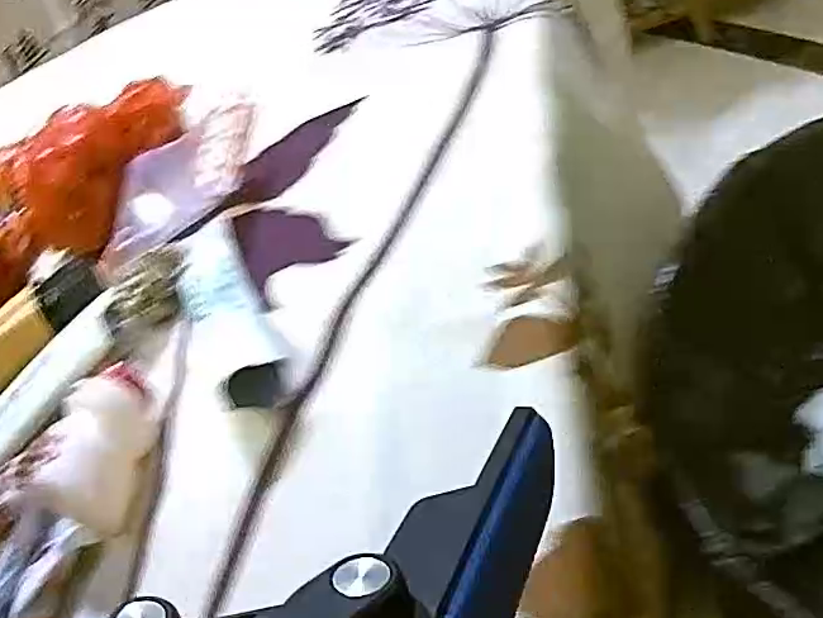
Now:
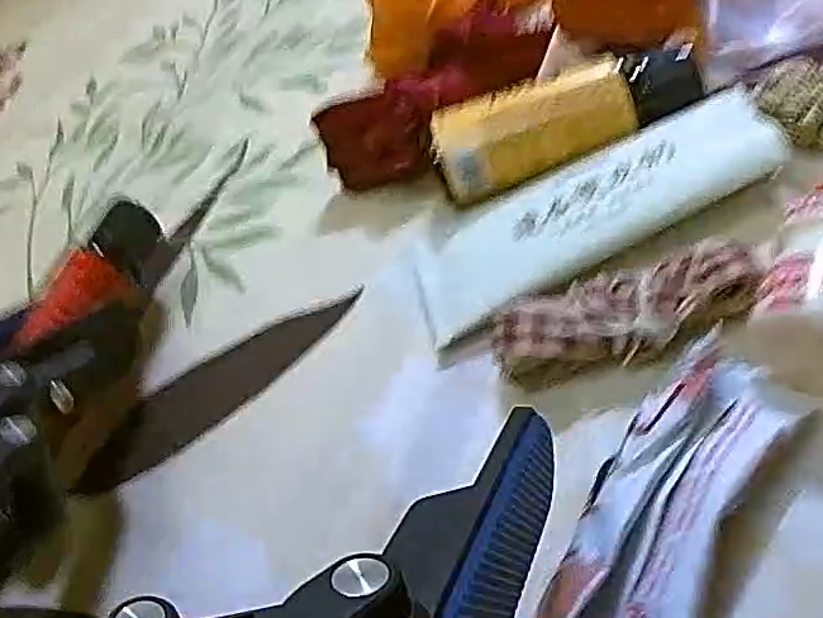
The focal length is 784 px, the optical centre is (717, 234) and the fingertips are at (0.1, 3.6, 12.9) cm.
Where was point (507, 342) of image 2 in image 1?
out of view
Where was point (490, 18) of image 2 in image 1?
out of view
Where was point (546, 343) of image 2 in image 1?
out of view
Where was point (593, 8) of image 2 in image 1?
[57, 229]
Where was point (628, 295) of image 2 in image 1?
[8, 476]
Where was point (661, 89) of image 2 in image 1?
[61, 299]
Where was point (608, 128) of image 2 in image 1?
[33, 340]
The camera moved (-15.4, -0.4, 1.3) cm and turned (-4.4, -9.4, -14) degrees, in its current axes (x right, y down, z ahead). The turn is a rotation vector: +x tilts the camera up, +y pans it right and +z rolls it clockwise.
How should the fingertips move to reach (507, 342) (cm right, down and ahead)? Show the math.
Match in image 1: out of view, so can't triangulate
Depth by eye: about 14.8 cm
Right of the camera = (x - centre x) * depth / focal length = (507 - 717) * 14.8 / 784 = -4.0 cm
Down from the camera = (y - centre y) * depth / focal length = (342 - 234) * 14.8 / 784 = 2.0 cm
Offset = (right, down, depth) - fingertips = (-4.0, 2.0, 14.8) - (0.1, 3.6, 12.9) = (-4.1, -1.6, 1.9) cm
Between the fingers? no
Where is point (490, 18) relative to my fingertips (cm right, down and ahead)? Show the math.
Match in image 1: out of view, so can't triangulate
Depth by eye: about 20.3 cm
Right of the camera: about -6.2 cm
Down from the camera: about -5.9 cm
Offset = (right, down, depth) - fingertips = (-6.2, -5.9, 20.3) - (0.1, 3.6, 12.9) = (-6.3, -9.5, 7.4) cm
Between the fingers? no
